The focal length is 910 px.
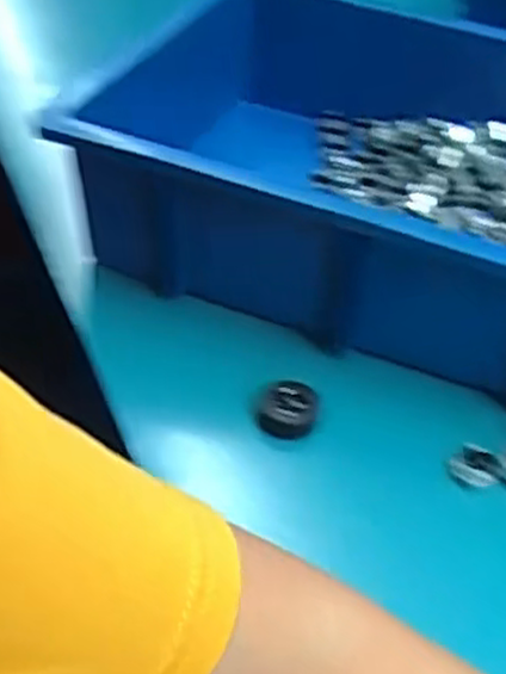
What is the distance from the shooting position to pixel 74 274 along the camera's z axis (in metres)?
0.690

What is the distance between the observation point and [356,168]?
0.766 metres

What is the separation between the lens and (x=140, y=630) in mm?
227

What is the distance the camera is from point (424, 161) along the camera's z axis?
75.7 cm

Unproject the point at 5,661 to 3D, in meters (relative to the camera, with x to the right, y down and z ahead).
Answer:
(-0.059, 0.078, 0.216)

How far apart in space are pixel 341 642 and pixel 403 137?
58.3cm

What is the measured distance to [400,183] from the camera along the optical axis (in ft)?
2.380

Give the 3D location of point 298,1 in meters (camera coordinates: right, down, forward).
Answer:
(0.041, -0.290, 0.820)

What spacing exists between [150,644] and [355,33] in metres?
0.707

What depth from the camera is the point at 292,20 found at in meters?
0.830

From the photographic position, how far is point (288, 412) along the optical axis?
1.776 ft

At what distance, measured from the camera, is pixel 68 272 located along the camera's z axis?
69.1 centimetres

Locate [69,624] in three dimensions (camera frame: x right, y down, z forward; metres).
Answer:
(-0.045, 0.071, 0.222)

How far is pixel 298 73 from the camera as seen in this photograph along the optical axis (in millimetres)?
894
